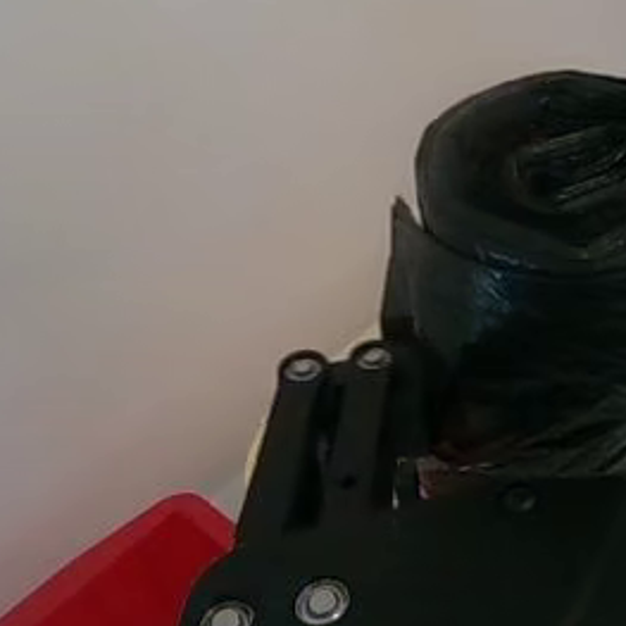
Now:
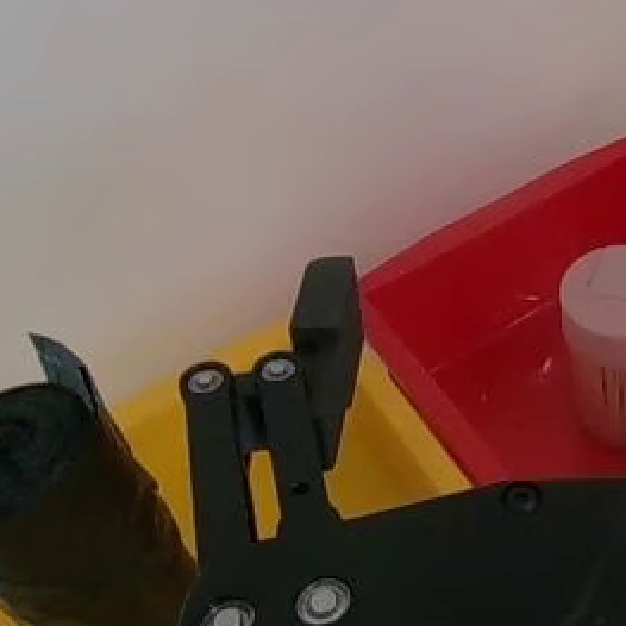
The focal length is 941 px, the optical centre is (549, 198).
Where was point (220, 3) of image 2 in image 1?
out of view
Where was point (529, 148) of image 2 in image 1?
[49, 527]
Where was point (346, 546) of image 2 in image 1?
on the gripper
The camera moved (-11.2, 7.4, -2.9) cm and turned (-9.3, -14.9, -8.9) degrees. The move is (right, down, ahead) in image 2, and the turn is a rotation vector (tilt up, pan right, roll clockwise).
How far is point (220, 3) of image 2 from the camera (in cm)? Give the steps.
In image 1: out of view, so can't triangulate
Depth by eye ≈ 37.2 cm
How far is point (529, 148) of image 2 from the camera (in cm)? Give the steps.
In image 1: (49, 527)
Lens distortion: too large to triangulate
Depth by eye ≈ 51.0 cm
